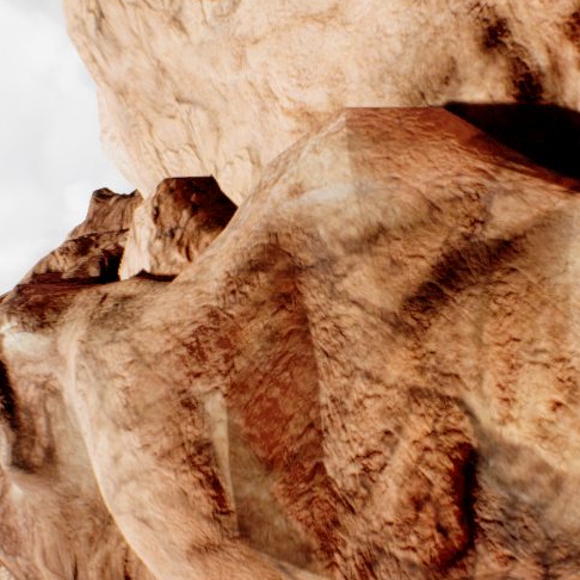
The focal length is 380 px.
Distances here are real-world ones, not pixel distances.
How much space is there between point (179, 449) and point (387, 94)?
5.61 metres

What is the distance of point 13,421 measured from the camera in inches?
290

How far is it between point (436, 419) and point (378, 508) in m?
1.09

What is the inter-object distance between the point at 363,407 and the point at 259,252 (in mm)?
2186

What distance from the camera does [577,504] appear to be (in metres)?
3.11

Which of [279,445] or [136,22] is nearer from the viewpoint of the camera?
[279,445]

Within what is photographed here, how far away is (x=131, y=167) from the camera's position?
16047 mm

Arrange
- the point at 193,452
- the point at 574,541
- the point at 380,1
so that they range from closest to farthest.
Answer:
the point at 574,541
the point at 193,452
the point at 380,1

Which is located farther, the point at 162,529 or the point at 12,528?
the point at 12,528

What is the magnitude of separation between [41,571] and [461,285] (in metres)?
10.1

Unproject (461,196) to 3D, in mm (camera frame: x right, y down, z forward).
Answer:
(1866, -1013, 4017)

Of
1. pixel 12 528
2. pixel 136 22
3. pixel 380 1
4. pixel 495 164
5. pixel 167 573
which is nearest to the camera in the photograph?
pixel 495 164

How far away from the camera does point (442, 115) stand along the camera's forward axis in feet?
14.1

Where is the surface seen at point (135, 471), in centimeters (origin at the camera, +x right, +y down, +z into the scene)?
(-178, 213, 457)

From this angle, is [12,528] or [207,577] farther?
[12,528]

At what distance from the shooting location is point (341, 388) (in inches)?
170

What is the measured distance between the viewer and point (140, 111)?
11.6m

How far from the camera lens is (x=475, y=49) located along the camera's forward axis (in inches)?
190

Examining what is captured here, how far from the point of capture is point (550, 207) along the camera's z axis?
3.75 meters

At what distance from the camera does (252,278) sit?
15.7 feet

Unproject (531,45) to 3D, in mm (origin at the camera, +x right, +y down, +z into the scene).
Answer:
(2944, -2961, 4479)

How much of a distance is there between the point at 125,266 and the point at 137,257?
113cm

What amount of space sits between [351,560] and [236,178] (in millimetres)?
7325
